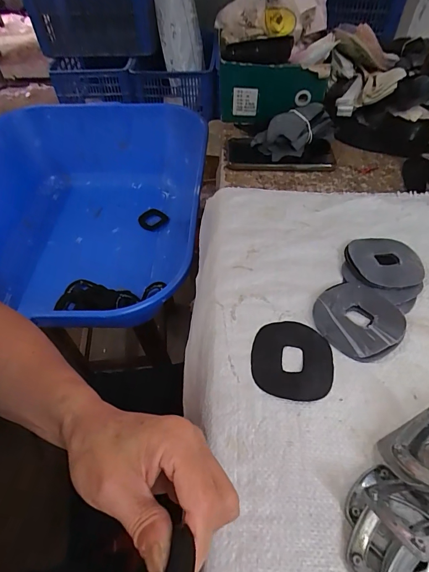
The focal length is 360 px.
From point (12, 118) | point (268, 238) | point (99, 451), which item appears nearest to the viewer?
point (99, 451)

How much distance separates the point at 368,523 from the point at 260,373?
136mm

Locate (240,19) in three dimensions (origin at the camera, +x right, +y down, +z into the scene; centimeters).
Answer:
(4.5, -46.8, 63.6)

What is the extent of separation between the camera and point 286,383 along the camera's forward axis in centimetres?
33.1

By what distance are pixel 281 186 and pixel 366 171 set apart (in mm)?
145

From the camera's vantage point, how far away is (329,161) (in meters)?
0.562

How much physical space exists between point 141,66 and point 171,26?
8.48 inches

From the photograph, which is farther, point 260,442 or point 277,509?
point 260,442

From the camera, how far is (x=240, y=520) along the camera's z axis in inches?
10.52

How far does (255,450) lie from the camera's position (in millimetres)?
298

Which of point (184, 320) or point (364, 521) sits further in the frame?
point (184, 320)

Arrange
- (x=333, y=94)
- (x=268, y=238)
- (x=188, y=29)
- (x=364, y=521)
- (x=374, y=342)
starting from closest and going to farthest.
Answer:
(x=364, y=521)
(x=374, y=342)
(x=268, y=238)
(x=333, y=94)
(x=188, y=29)

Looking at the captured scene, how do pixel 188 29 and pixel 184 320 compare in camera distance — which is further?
pixel 188 29

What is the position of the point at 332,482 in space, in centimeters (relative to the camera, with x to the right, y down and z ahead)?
(9.2, 15.3, 28.3)

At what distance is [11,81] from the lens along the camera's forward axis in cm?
222.2

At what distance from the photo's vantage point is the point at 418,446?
0.286m

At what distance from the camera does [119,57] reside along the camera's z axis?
181.1 centimetres

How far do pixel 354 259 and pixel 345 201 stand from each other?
122 mm

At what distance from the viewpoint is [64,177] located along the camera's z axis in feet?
2.995

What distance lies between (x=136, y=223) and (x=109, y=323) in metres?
0.277

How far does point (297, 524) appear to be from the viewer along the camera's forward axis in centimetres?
26.6

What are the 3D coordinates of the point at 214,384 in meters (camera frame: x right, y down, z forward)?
(0.000, 0.092, 0.339)

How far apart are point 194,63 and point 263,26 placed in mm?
1334
